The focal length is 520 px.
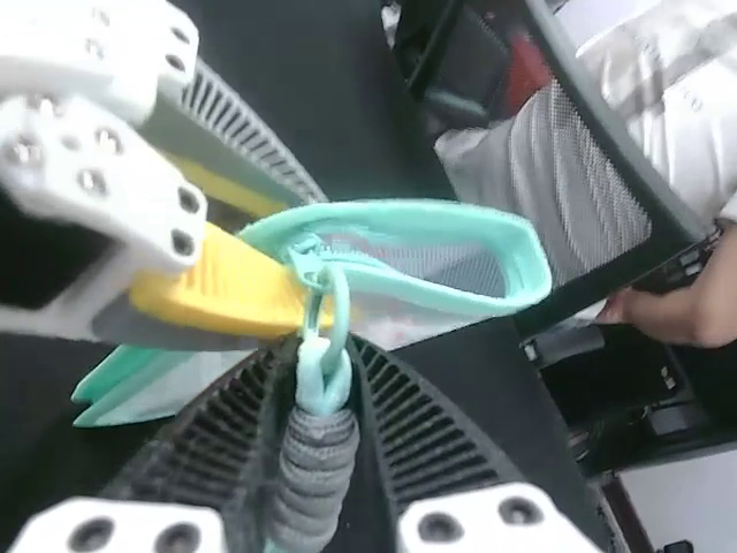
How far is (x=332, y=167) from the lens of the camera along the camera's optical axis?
0.483 meters

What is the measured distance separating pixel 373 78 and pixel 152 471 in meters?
0.578

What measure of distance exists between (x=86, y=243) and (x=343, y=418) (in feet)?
0.207

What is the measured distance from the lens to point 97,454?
0.267 metres

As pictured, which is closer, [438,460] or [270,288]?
[438,460]

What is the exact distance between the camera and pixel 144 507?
0.073 meters

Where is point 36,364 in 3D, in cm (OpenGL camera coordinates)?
(-16.8, -4.9, -27.1)

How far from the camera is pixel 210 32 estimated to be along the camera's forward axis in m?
0.475

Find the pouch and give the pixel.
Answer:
(461, 258)

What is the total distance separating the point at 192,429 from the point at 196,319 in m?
0.024

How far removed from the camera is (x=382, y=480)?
3.30 inches

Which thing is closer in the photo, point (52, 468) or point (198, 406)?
point (198, 406)

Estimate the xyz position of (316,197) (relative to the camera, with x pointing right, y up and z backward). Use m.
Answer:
(-0.015, 0.023, -0.168)

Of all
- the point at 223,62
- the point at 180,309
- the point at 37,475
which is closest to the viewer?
the point at 180,309

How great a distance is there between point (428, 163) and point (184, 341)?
0.501 metres

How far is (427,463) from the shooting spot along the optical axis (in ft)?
0.285

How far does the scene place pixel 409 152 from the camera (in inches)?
22.52

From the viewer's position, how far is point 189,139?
14.0cm
